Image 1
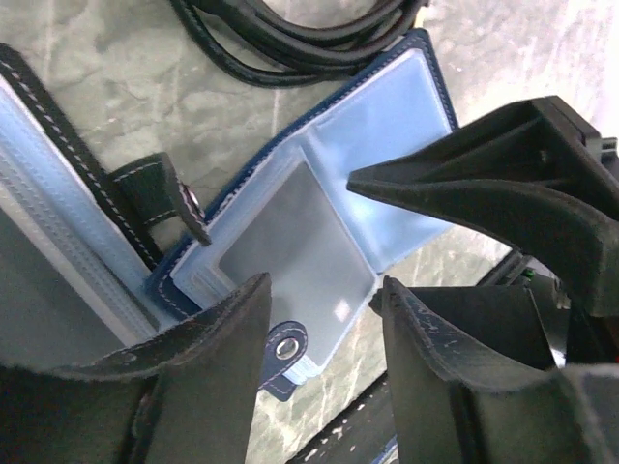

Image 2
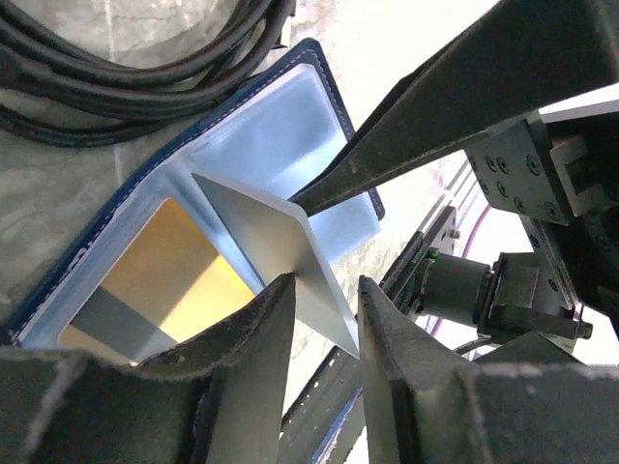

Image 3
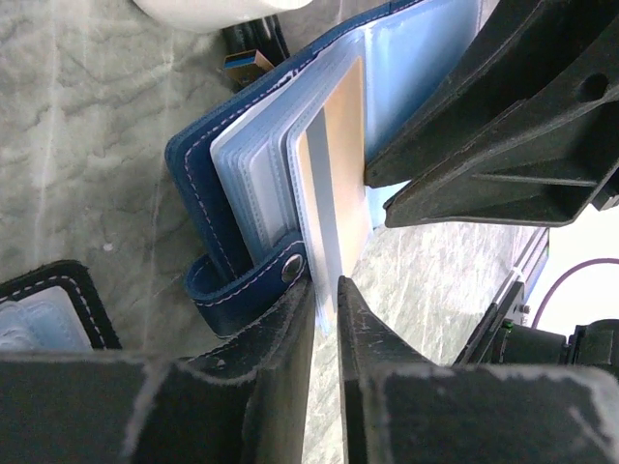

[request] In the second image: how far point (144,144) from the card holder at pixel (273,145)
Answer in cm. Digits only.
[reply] 4.8
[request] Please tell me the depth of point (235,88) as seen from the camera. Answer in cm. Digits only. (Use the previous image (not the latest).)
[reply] 15.4
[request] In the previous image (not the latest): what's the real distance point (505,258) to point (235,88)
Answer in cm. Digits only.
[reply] 30.9
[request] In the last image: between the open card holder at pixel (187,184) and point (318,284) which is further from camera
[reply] point (318,284)
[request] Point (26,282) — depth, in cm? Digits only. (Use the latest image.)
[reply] 9.8
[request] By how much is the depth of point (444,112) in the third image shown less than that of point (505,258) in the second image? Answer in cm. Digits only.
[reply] 21.3
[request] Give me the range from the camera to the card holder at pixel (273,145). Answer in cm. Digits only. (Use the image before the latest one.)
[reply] 16.9
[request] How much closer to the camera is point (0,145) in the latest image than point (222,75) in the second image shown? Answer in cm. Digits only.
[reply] 5.2
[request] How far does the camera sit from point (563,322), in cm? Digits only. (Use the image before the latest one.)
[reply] 30.0
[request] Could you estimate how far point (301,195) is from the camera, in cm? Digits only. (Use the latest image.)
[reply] 11.5
